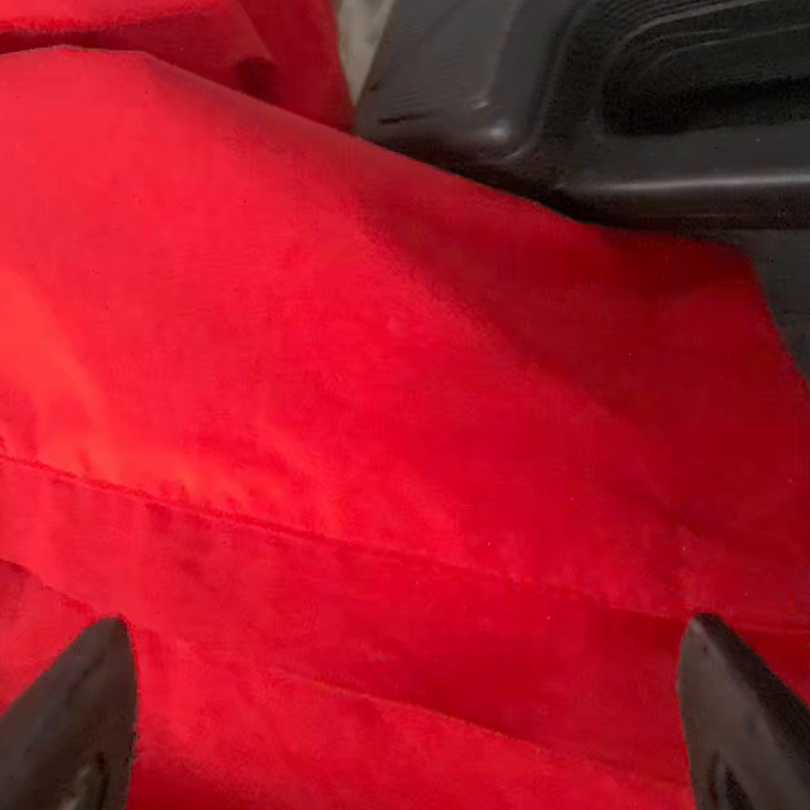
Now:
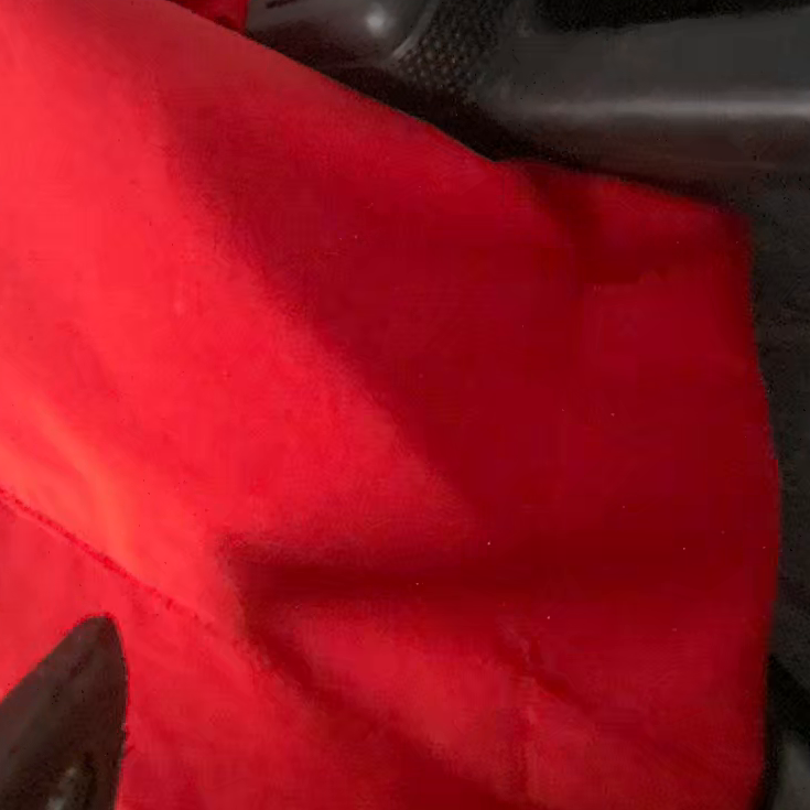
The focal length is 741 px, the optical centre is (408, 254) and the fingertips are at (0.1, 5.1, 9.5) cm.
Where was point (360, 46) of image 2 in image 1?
[482, 150]
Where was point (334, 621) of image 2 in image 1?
[531, 529]
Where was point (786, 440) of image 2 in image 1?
[809, 387]
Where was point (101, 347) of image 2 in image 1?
[326, 375]
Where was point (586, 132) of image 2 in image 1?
[660, 200]
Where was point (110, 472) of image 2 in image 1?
[344, 464]
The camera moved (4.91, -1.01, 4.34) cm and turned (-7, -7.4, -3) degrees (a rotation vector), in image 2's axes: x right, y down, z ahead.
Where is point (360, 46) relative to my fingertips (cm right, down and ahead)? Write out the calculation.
Match in image 1: (482, 150)
Lens distortion: small
With the camera's turn undone = (482, 150) rotated by (7, 7.4, 3) degrees = (592, 59)
Disparity in x = 592 − 360 = 232 px
Pixels from centre = 592 − 408 = 184 px
Depth = (focal length × move right − pixels from centre × move ahead) / disparity = (741 × 4.91 − 184 × 4.34) / 232 = (3638.31 − 798.56) / 232 = 2839.75 / 232 = 12.2 cm
Right of the camera ≈ -0.8 cm
Down from the camera ≈ -3.2 cm
From the fingertips = (right, down, depth) − fingertips = (-0.8, -3.2, 12.2) − (0.1, 5.1, 9.5) = (-0.9, -8.3, 2.7) cm
Between the fingers? no
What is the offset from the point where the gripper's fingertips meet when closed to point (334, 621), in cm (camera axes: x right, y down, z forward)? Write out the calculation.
Match in image 1: (531, 529)
Lens distortion: small
With the camera's turn undone = (531, 529) rotated by (7, 7.4, 3) degrees = (613, 445)
Disparity in x = 613 − 334 = 279 px
Pixels from centre = 613 − 408 = 205 px
Depth = (focal length × move right − pixels from centre × move ahead) / disparity = (741 × 4.91 − 205 × 4.34) / 279 = (3638.31 − 889.7) / 279 = 2748.61 / 279 = 9.9 cm
Right of the camera ≈ -1.0 cm
Down from the camera ≈ 4.6 cm
From the fingertips = (right, down, depth) − fingertips = (-1.0, 4.6, 9.9) − (0.1, 5.1, 9.5) = (-1.1, -0.5, 0.4) cm
Between the fingers? maybe
